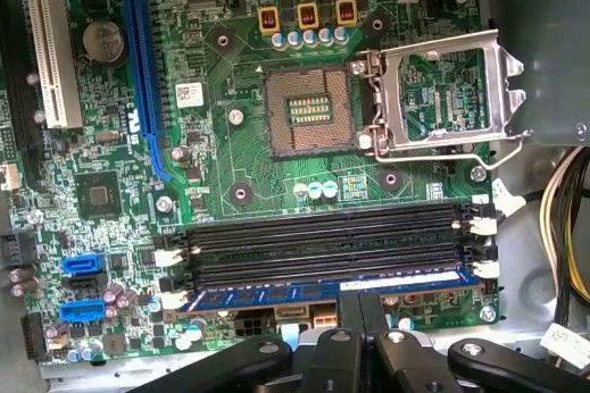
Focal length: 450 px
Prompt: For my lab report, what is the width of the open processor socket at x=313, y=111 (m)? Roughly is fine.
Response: ~0.04 metres

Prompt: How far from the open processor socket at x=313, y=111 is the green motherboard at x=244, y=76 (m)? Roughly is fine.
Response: ~0.04 metres

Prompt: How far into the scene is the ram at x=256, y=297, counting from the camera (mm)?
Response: ~208 millimetres

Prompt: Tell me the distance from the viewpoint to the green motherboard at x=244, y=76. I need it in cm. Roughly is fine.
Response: ~22 centimetres

